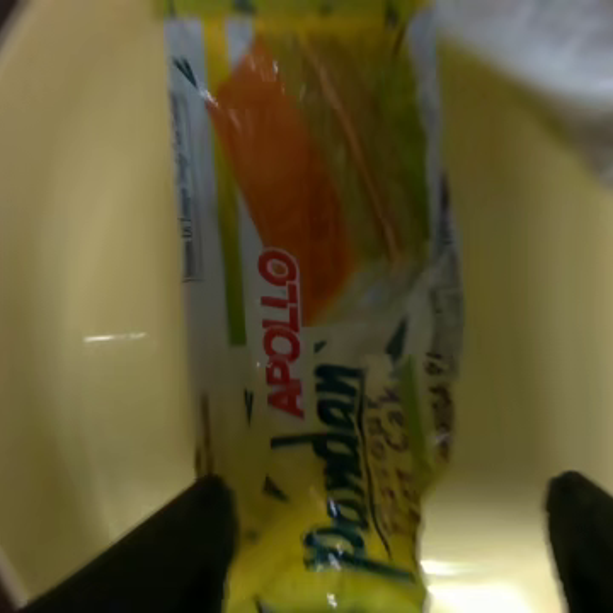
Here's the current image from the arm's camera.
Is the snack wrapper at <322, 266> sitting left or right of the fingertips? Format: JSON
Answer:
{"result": "left"}
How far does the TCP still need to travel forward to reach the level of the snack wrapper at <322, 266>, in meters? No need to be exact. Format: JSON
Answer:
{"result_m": 0.02}
